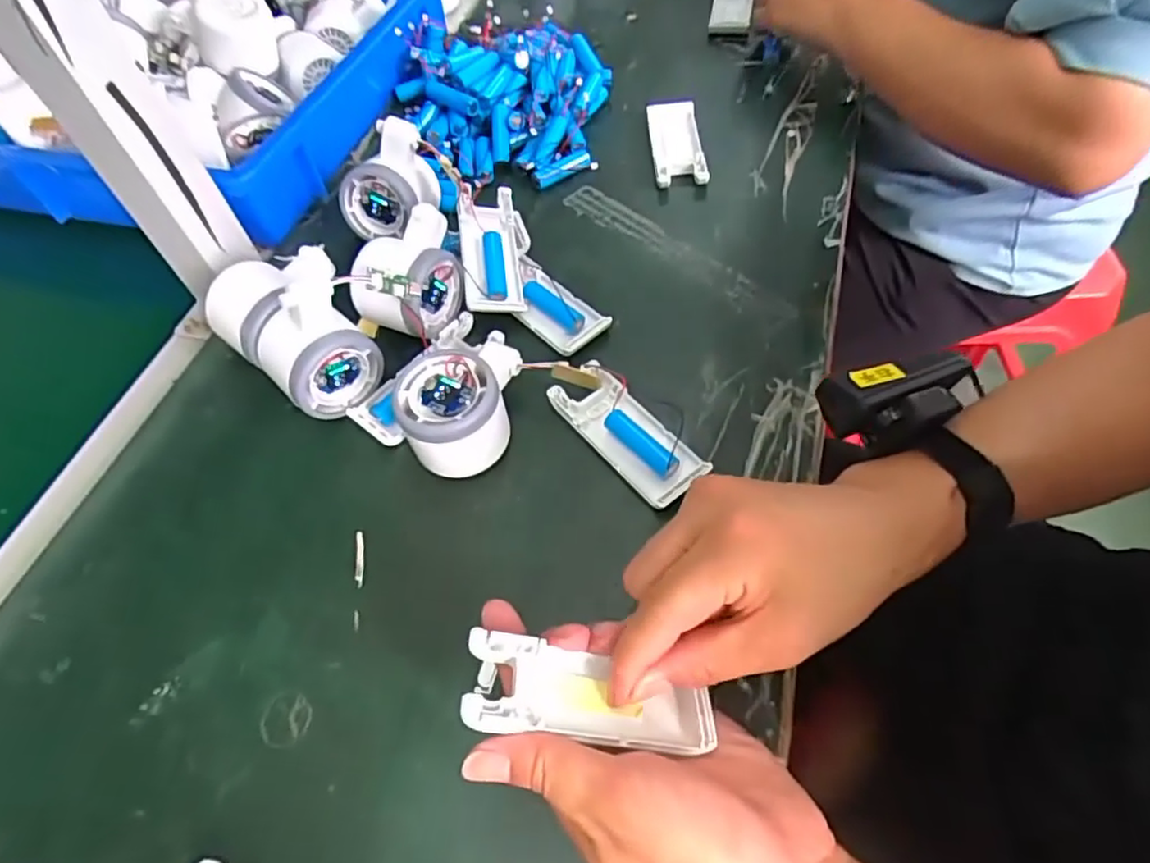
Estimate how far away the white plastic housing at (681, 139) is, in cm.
52.5
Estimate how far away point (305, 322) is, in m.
0.381
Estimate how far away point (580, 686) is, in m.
0.261
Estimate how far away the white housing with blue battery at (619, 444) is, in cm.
37.8
